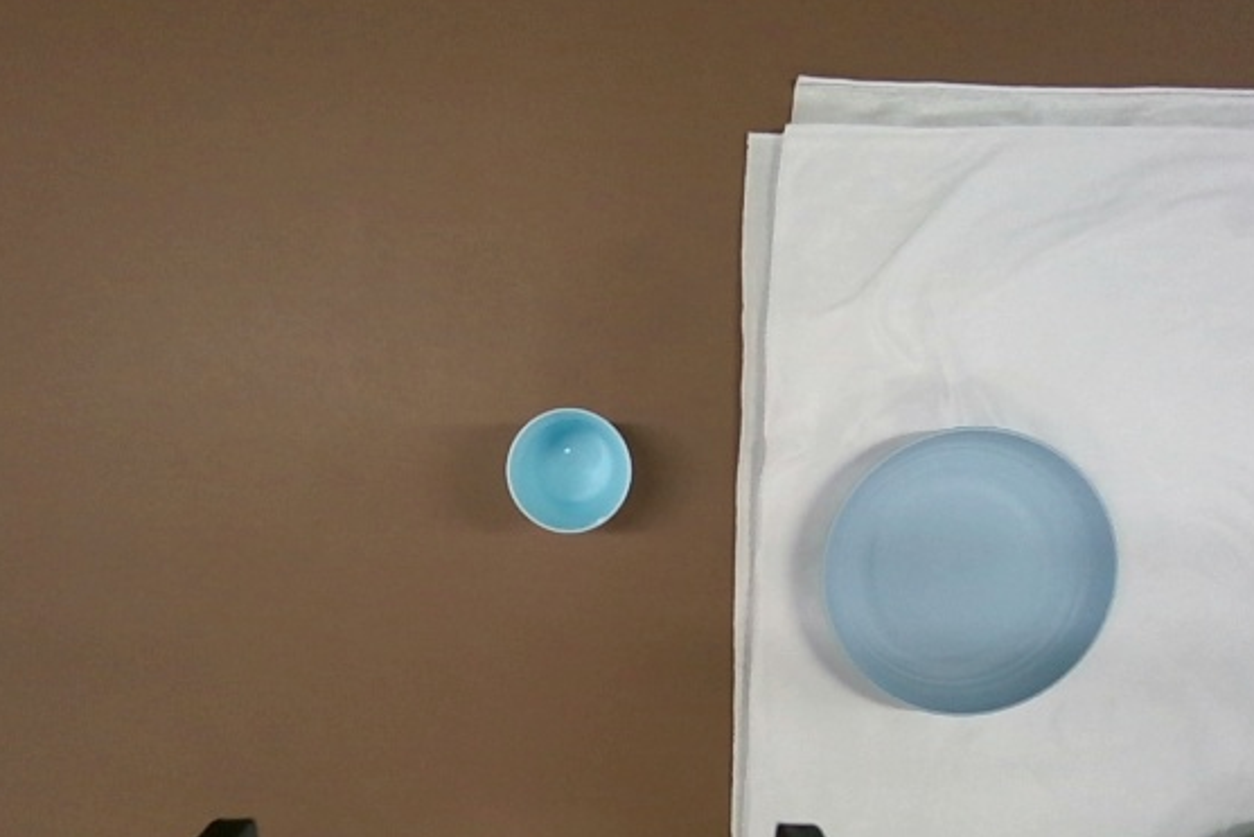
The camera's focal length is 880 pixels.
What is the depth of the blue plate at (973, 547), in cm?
59.2
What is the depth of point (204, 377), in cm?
62.2
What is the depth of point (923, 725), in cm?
62.5
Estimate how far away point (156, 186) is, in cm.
60.6
